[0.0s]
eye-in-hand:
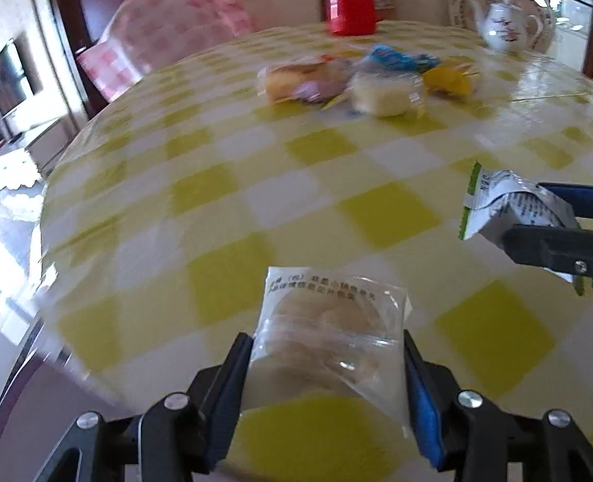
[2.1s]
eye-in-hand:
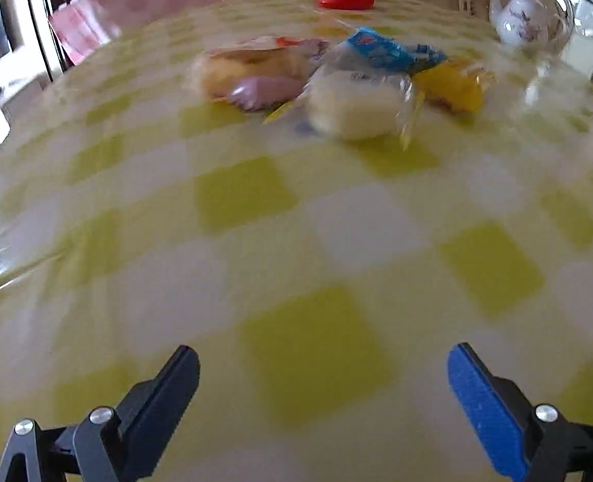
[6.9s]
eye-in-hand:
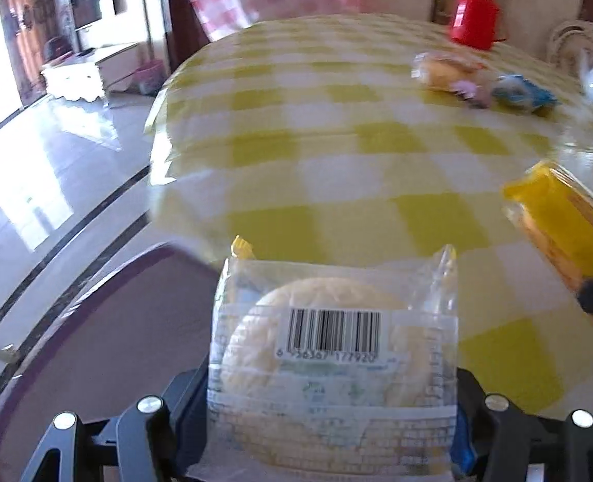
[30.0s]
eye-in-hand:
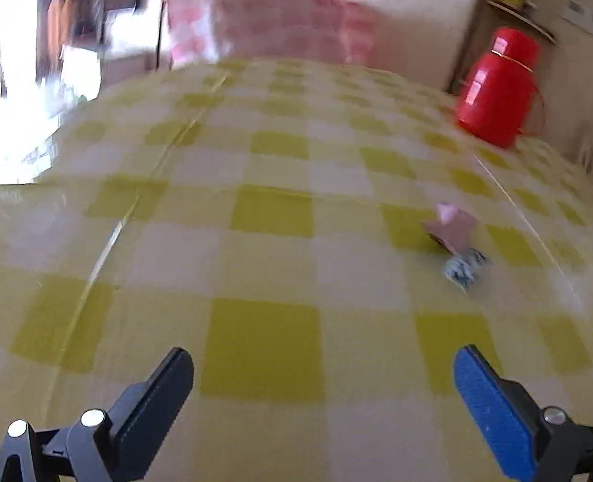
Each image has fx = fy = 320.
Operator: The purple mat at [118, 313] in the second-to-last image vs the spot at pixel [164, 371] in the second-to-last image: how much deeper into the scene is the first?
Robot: Approx. 27 mm
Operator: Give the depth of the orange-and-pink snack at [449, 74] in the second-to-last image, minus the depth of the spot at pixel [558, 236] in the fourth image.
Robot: 54 mm
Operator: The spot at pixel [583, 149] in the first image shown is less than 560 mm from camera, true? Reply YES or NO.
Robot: YES
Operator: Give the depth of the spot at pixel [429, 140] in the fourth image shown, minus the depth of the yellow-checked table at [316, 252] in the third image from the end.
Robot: 246 mm
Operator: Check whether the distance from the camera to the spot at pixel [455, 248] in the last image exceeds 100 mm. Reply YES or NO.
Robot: YES
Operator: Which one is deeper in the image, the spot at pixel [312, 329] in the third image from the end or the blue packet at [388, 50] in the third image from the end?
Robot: The blue packet at [388, 50] in the third image from the end
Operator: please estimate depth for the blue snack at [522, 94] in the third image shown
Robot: Approx. 336 mm
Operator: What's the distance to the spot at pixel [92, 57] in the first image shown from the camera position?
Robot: Approx. 895 mm
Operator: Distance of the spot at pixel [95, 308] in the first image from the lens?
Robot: Approx. 191 mm
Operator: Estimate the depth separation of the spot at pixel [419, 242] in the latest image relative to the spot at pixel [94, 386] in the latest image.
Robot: Approx. 113 mm
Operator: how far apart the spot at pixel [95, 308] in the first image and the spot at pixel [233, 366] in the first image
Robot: Approx. 161 mm
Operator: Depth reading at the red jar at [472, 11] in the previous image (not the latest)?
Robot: Approx. 601 mm
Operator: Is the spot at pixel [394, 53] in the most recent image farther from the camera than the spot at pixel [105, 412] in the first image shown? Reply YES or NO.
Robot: YES
